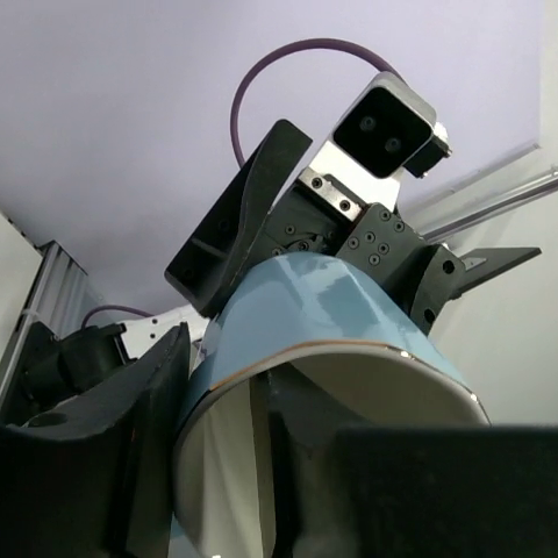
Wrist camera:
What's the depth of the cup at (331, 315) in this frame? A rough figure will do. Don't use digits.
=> One hundred sixteen millimetres.
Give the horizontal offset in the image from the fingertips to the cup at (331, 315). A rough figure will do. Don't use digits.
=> Right by thirty millimetres.
